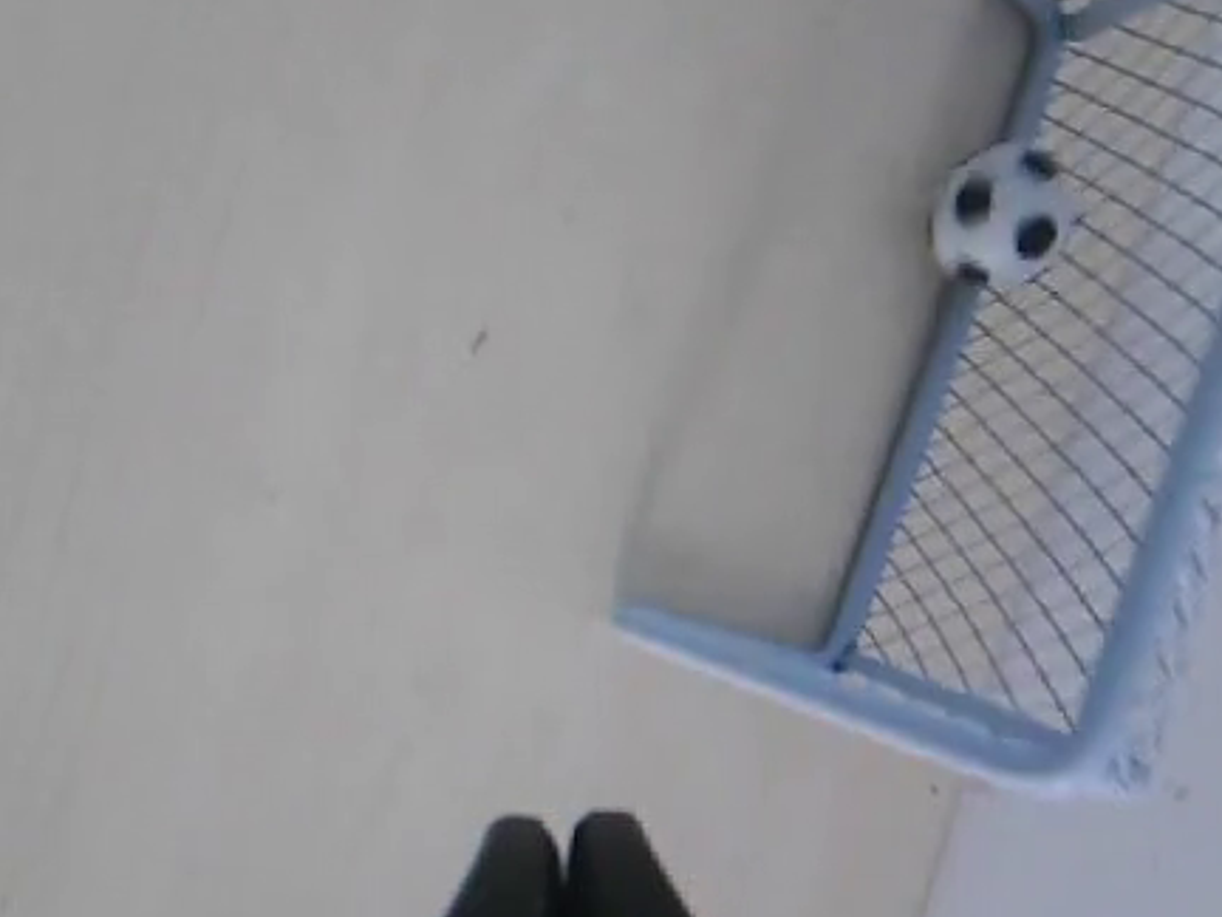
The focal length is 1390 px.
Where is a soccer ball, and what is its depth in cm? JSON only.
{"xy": [999, 216], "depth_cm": 38.1}
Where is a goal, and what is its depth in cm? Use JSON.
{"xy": [866, 691], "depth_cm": 29.1}
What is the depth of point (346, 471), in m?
0.274
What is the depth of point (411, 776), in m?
0.301
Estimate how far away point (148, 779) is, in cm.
26.1
